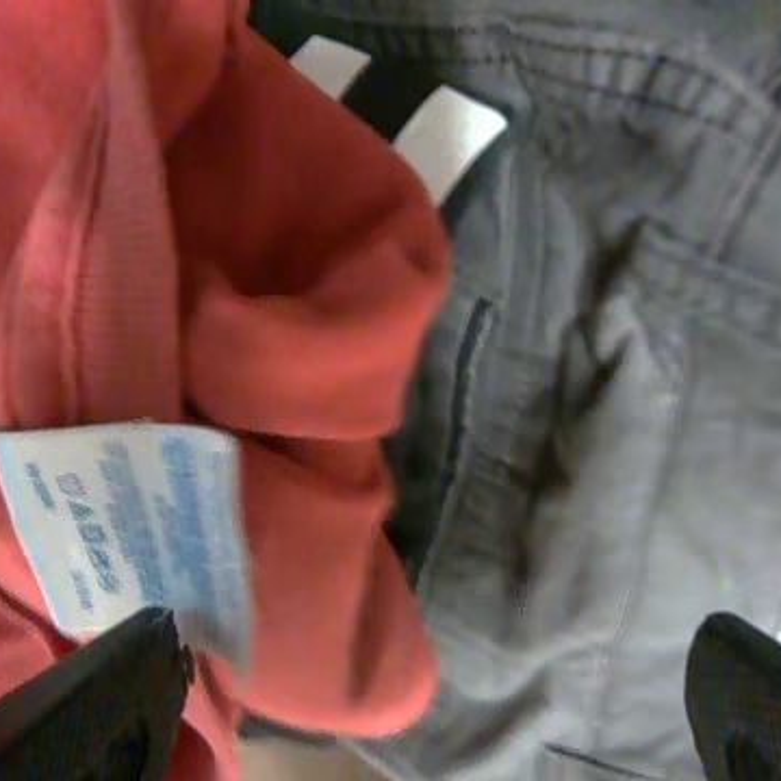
distance from fingertips to the grey garment at (708, 317) = 2.9 inches
